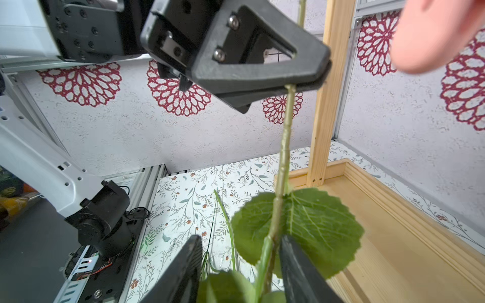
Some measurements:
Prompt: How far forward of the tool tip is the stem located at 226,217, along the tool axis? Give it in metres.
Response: 0.248 m

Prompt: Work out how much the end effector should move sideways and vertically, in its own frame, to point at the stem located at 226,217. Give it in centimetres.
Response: left 3.8 cm and down 24.8 cm

